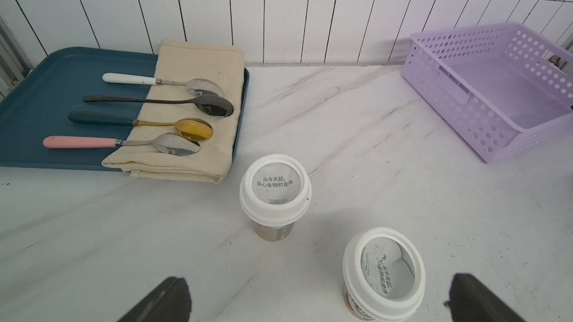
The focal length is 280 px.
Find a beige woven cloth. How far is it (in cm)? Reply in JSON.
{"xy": [186, 61], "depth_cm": 45.1}
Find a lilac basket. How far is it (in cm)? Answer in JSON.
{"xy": [482, 73], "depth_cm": 62.1}
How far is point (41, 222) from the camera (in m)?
0.287
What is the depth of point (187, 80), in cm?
43.5
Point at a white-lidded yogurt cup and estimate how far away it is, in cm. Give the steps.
Location: (381, 265)
Edges: (343, 275), (424, 275)
Span in pixels = 424 − 343 = 81 px
Real span ≈ 6.9 cm
Depth = focal length × real span ÷ span in pixels = 280 × 6.9 ÷ 81 = 23.9 cm
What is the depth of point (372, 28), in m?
0.563
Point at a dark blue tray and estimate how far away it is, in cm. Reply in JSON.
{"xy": [29, 116], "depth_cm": 36.5}
